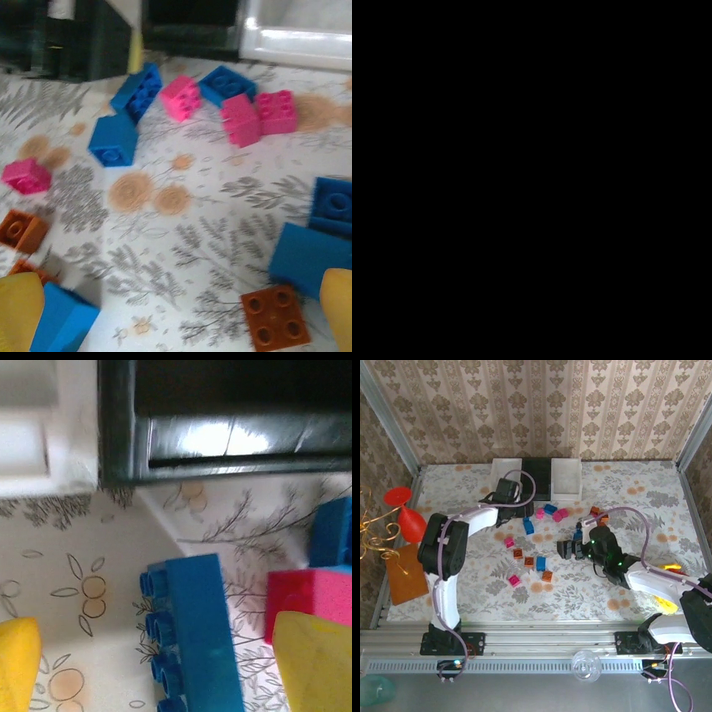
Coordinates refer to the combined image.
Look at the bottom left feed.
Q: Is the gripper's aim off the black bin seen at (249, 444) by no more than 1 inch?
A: No
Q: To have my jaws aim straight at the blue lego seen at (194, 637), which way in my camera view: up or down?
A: Shift down.
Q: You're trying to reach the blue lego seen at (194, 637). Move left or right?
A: I'm going with right.
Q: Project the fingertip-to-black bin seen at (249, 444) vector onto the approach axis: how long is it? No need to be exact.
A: Approximately 2 inches.
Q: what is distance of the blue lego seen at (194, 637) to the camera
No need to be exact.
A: Depth: 4 inches.
